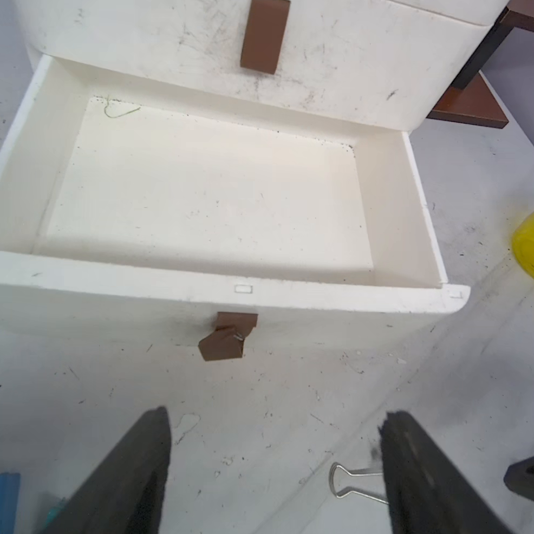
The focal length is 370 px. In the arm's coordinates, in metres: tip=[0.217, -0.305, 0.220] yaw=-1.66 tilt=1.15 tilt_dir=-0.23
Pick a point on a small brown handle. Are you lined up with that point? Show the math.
Small brown handle: at (233, 325)
Where the gripper would land if it went straight down: (194, 487)
Gap right in the image ≈ -0.001 m
Gap up in the image ≈ 0.059 m
Image right, in the arm's axes = (cos(yaw), sin(yaw)) = (cos(-1.66), sin(-1.66)) = (-0.089, -0.996)
Image up, in the arm's axes = (-sin(yaw), cos(yaw)) = (0.996, -0.089)
Move = gap right × image right + gap up × image up = -0.001 × (-0.089, -0.996) + 0.059 × (0.996, -0.089) = (0.059, -0.004) m
New position = tip + move = (0.217, -0.305) + (0.059, -0.004) = (0.276, -0.309) m
Distance to move = √(0.059² + (-0.004)²) = 0.059 m
Lined up (within 0.02 m)? 0.059 ≥ 0.02, so no
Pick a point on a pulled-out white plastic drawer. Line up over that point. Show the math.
Pulled-out white plastic drawer: at (168, 203)
Where the gripper would land if it went straight down: (194, 487)
Gap right in the image ≈ -0.050 m
Gap up in the image ≈ 0.152 m
Image right, in the arm's axes = (cos(yaw), sin(yaw)) = (cos(-1.66), sin(-1.66)) = (-0.089, -0.996)
Image up, in the arm's axes = (-sin(yaw), cos(yaw)) = (0.996, -0.089)
Move = gap right × image right + gap up × image up = -0.050 × (-0.089, -0.996) + 0.152 × (0.996, -0.089) = (0.156, 0.036) m
New position = tip + move = (0.217, -0.305) + (0.156, 0.036) = (0.373, -0.269) m
Distance to move = √(0.156² + 0.036²) = 0.160 m
Already lined up (within 0.02 m)? 0.160 ≥ 0.02, so no
